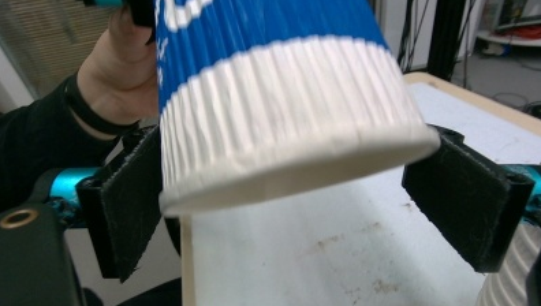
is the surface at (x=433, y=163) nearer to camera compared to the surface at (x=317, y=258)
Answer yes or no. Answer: Yes.
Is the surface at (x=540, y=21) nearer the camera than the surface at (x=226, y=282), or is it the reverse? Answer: The surface at (x=226, y=282).
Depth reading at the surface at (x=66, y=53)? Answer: Approximately 2031 mm.
